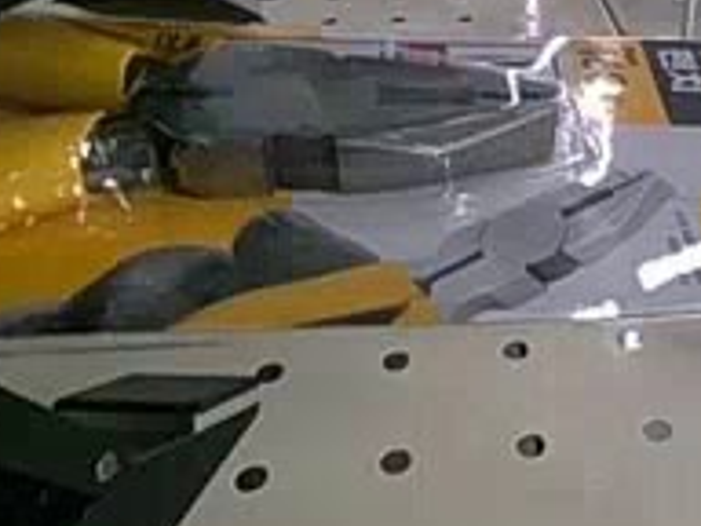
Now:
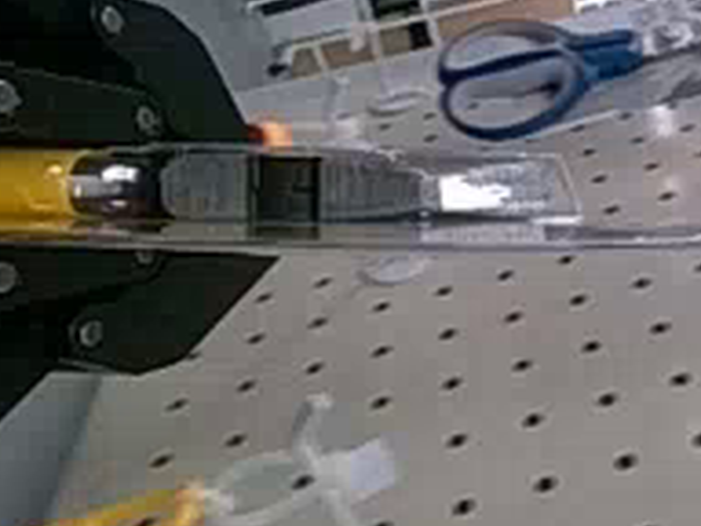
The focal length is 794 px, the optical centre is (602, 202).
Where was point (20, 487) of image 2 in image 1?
out of view
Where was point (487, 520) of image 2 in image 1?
hidden
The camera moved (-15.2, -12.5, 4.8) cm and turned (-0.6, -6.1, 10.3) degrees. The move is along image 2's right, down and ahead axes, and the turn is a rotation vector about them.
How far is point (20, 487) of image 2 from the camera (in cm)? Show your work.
Same point in image 1: out of view, so can't triangulate
Estimated depth: about 34.7 cm
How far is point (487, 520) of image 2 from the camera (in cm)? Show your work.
Same point in image 1: hidden, so can't triangulate
Estimated depth: about 26.6 cm
